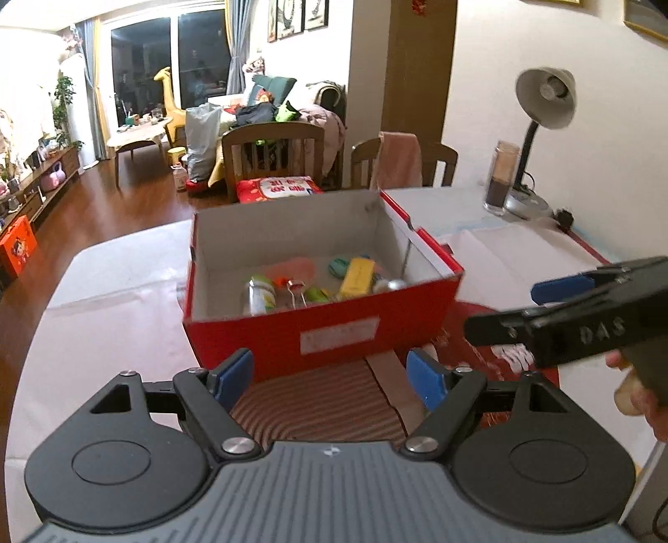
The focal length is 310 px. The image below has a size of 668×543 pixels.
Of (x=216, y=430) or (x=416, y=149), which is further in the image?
(x=416, y=149)

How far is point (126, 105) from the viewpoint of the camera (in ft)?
10.784

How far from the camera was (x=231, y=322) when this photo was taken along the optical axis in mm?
245

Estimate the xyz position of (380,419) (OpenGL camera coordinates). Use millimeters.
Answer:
(50, -140, -287)

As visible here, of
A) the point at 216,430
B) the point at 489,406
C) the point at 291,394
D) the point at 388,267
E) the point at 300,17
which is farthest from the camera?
the point at 300,17

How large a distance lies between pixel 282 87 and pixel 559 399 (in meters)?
3.118

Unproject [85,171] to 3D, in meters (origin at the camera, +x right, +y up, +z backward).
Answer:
(-3.458, 1.523, -3.205)

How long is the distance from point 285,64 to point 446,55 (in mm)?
1802

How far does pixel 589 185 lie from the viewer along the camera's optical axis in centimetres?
63.8

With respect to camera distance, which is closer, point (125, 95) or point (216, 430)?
point (216, 430)

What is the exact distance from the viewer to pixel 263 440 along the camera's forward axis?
0.868ft

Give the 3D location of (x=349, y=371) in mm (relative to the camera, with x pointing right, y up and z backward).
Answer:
(21, -101, -334)

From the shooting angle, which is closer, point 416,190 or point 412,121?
point 416,190

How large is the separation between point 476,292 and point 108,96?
5028 millimetres

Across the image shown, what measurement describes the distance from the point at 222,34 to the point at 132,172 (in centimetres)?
237.5

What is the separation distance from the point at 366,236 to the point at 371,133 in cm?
194.2

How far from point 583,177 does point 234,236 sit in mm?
928

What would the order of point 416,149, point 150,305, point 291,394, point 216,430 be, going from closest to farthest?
point 216,430
point 291,394
point 150,305
point 416,149

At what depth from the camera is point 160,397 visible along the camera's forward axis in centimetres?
8.5

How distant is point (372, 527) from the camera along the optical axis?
38 millimetres

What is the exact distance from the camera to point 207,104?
2118mm

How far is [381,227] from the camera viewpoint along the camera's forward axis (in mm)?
471

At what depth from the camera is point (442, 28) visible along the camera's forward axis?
1.756 meters
